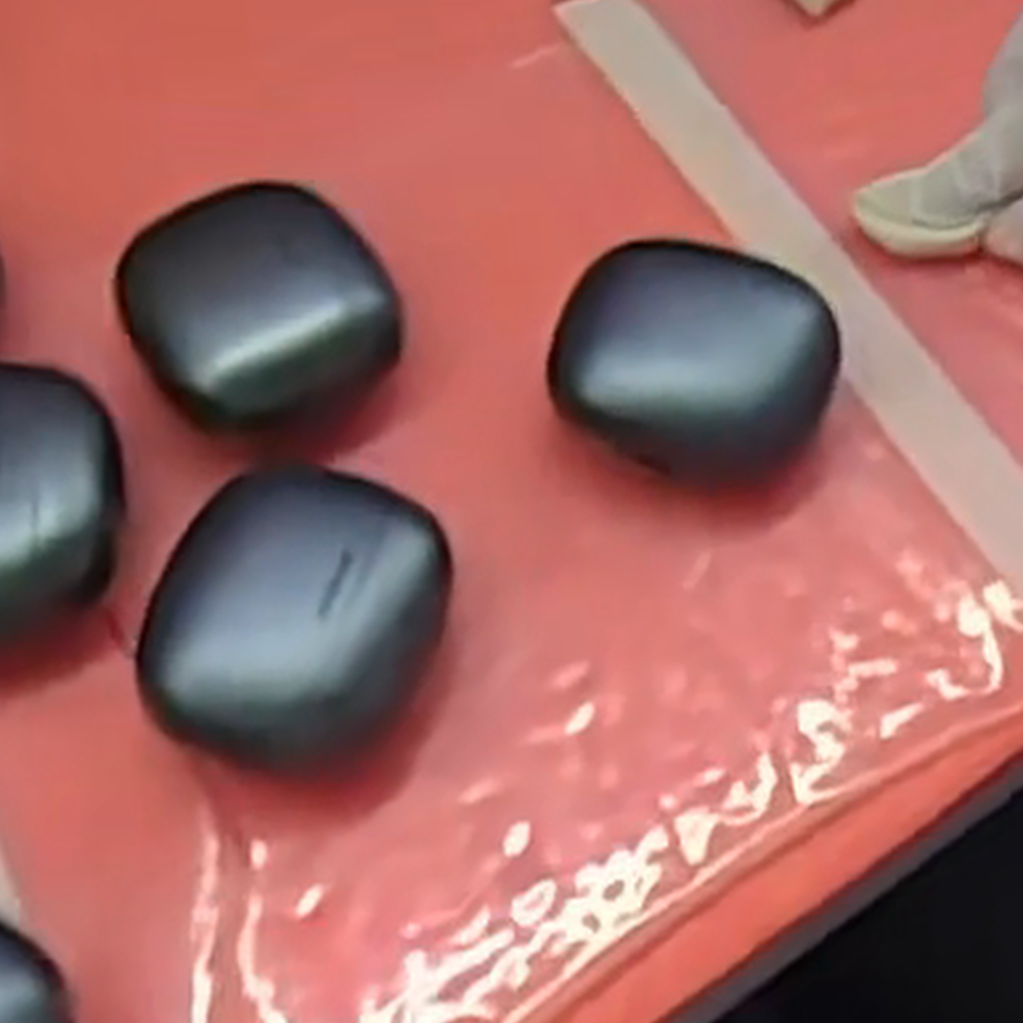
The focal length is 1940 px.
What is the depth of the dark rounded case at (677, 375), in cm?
39.6
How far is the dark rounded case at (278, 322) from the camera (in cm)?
39.7
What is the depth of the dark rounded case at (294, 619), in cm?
35.3
